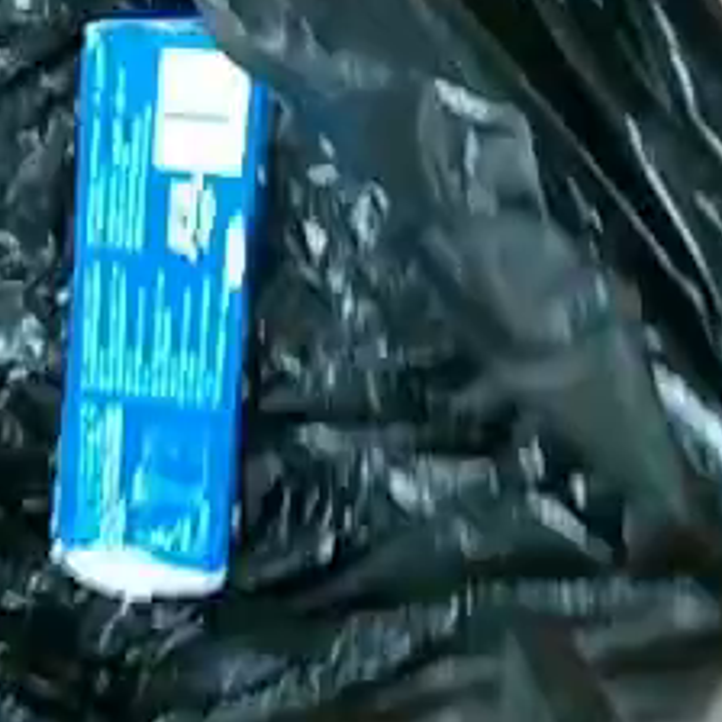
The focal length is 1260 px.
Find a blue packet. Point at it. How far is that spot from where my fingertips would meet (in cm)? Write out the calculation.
Where the fingertips would meet: pixel (142, 639), depth ≈ 15.6 cm
Blue packet: pixel (156, 298), depth ≈ 38.1 cm
Forward = object depth − fingertip depth = 38.1 − 15.6 = 22.5 cm
Right of the fingertips ≈ -0.8 cm
Down from the fingertips ≈ -3.1 cm
Straight-line distance = √(forward² + right² + down²) = √(22.5² + (-0.8)² + (-3.1)²) = 22.7 cm
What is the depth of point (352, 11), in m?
0.283
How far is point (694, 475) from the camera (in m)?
0.381
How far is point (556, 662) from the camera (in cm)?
12.7
